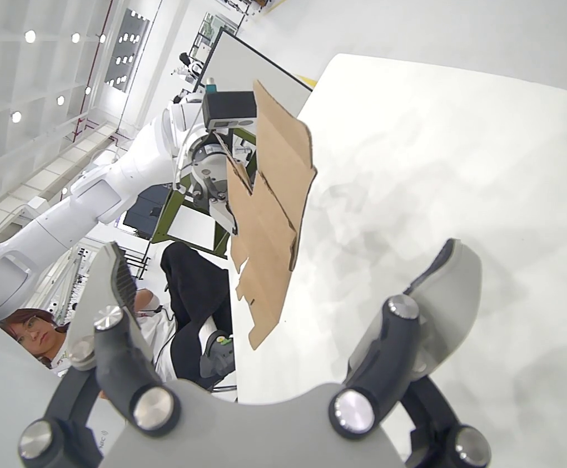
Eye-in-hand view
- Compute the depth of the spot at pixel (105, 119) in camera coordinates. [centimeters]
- 621.9 centimeters
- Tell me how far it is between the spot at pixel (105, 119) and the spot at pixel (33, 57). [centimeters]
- 215.4 centimeters
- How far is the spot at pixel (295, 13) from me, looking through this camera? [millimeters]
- 3526 millimeters
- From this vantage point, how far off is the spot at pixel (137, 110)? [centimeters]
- 626.9 centimeters
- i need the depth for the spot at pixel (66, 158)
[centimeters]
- 559.6 centimeters
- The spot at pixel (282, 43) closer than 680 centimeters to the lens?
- yes
